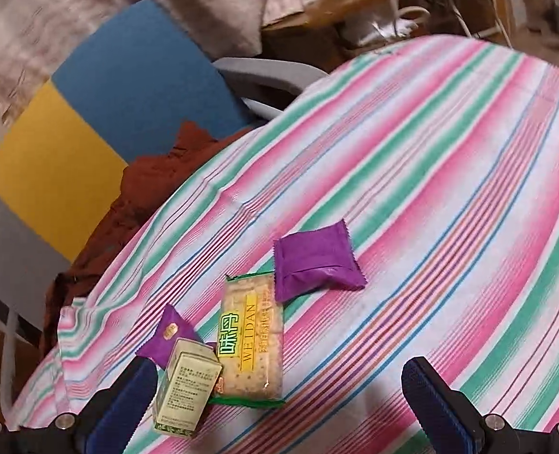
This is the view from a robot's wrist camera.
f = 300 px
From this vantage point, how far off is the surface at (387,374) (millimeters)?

155 mm

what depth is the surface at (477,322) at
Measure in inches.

5.7 in

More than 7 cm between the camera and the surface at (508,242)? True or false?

true

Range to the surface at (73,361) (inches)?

11.8 in

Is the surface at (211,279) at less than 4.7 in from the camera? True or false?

false

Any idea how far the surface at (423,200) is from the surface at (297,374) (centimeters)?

16.3 cm

